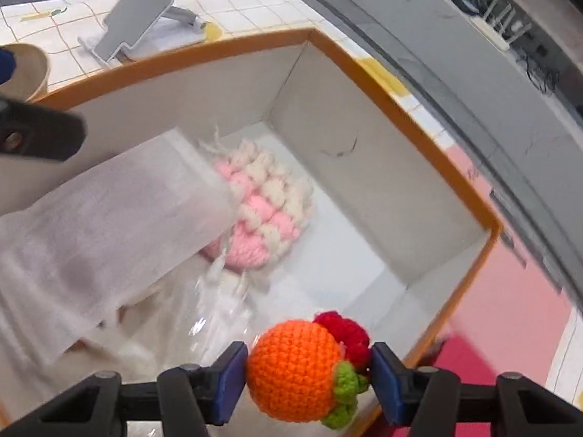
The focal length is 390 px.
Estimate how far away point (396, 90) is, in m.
0.48
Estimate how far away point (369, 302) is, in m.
0.31
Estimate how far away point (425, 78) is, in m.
1.44
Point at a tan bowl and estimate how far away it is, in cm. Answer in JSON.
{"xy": [28, 82], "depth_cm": 19.6}
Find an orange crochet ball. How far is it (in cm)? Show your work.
Position in the image: (291, 364)
Edge pixels: (247, 364), (333, 376)
Size in pixels = √((333 − 247)² + (376 − 364)²) = 87 px
Physical size ≈ 2.7 cm
Distance = focal length × physical size / size in pixels = 390 × 2.7 / 87 = 12.1 cm
